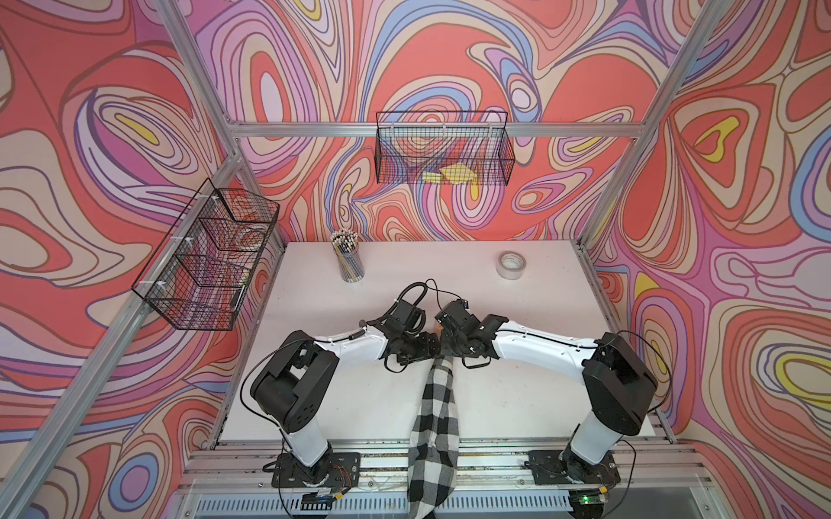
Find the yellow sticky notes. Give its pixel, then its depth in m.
(457, 173), 0.926 m
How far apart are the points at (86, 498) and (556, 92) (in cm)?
131.8
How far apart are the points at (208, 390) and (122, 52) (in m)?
0.765
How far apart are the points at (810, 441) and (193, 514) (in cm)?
120.3
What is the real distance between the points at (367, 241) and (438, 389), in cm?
66.7
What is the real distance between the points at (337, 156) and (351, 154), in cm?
4.5
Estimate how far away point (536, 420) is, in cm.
84.0
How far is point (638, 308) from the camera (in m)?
0.965
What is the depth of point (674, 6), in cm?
72.5
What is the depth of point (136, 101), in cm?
63.3
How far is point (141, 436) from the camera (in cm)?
63.9
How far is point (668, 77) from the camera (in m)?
0.814
